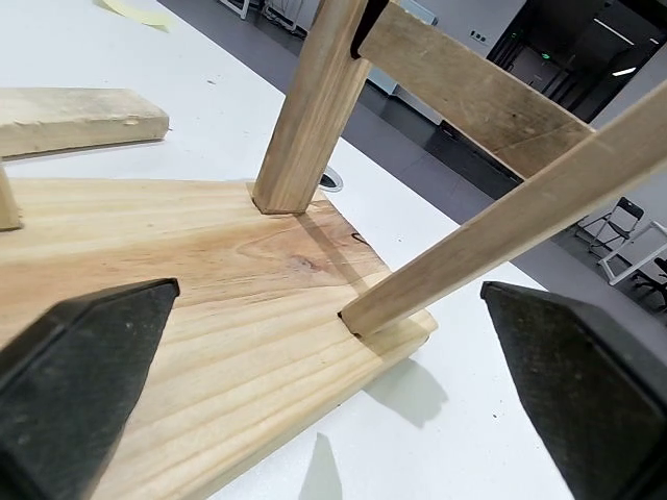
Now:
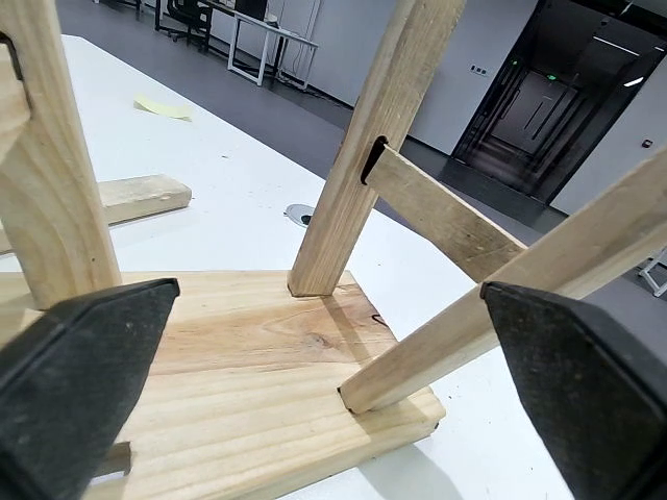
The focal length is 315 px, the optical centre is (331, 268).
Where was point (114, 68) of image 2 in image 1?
out of view
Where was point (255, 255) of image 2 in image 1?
hidden
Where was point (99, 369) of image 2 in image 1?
on the gripper
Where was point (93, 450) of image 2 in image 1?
on the gripper
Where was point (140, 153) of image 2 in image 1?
[98, 61]
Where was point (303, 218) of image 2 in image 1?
hidden
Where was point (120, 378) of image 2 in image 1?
on the gripper
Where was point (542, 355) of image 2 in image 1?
on the gripper
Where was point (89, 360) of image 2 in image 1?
on the gripper
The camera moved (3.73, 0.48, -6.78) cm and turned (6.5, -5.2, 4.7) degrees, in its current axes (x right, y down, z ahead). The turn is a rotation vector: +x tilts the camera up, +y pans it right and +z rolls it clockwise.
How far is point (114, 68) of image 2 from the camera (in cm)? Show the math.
Match in image 1: out of view, so can't triangulate
Estimated depth ≈ 59.9 cm
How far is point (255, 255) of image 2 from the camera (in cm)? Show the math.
Match in image 1: hidden, so can't triangulate
Estimated depth ≈ 30.3 cm
